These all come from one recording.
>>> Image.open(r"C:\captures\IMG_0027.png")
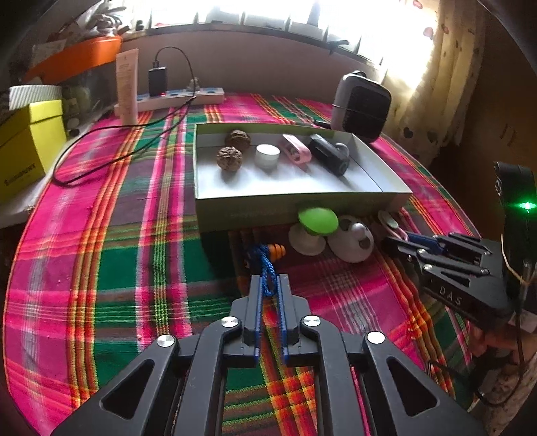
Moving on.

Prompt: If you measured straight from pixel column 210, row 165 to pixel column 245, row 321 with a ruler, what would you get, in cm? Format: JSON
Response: {"answer_cm": 18.8}

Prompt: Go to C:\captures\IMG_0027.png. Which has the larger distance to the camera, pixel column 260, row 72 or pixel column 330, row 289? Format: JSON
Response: {"answer": "pixel column 260, row 72"}

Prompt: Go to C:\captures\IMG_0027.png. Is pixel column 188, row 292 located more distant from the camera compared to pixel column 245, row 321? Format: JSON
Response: {"answer": true}

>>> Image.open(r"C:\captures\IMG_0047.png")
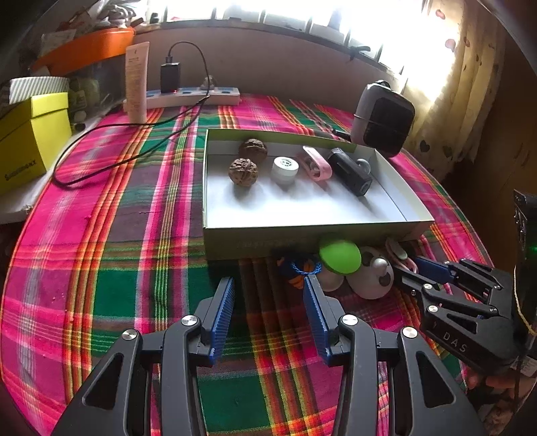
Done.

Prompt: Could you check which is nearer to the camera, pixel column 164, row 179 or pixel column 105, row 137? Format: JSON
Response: {"answer": "pixel column 164, row 179"}

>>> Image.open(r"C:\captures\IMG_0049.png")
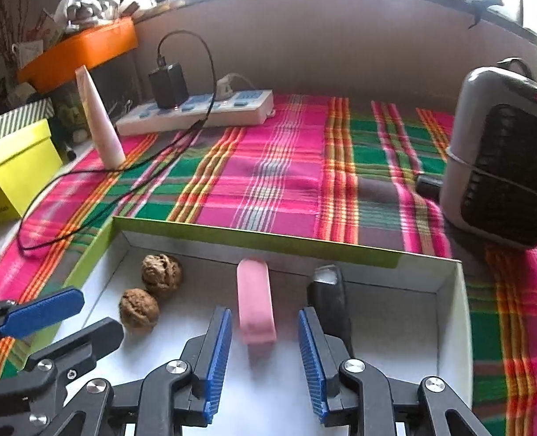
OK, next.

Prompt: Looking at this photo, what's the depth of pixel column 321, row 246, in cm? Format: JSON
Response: {"answer_cm": 14.9}

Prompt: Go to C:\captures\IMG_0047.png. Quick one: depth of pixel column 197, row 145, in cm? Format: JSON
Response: {"answer_cm": 24.3}

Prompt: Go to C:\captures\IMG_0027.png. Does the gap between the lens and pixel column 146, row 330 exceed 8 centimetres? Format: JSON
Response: {"answer": true}

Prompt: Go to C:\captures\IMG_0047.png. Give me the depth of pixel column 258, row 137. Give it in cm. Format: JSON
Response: {"answer_cm": 22.8}

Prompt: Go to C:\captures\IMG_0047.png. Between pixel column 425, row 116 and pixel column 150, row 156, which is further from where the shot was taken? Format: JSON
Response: {"answer": "pixel column 425, row 116"}

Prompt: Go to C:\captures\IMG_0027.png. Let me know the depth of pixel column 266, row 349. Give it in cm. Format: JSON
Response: {"answer_cm": 11.5}

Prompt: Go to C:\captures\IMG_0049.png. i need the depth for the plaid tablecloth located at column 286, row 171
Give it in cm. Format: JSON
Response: {"answer_cm": 25.7}

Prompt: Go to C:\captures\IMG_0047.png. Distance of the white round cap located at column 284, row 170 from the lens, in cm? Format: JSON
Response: {"answer_cm": 20.5}

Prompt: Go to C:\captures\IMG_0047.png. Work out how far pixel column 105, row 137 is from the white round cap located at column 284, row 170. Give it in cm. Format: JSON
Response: {"answer_cm": 29.4}

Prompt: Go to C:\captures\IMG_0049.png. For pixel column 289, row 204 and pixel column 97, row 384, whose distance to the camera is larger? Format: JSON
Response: {"answer": "pixel column 289, row 204"}

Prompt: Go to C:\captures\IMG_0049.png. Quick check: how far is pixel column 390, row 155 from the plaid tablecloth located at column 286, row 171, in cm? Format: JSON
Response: {"answer_cm": 11.8}

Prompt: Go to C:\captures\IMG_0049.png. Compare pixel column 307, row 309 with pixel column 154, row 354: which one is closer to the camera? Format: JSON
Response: {"answer": "pixel column 307, row 309"}

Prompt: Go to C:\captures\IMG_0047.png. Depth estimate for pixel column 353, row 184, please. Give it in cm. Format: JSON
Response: {"answer_cm": 22.7}

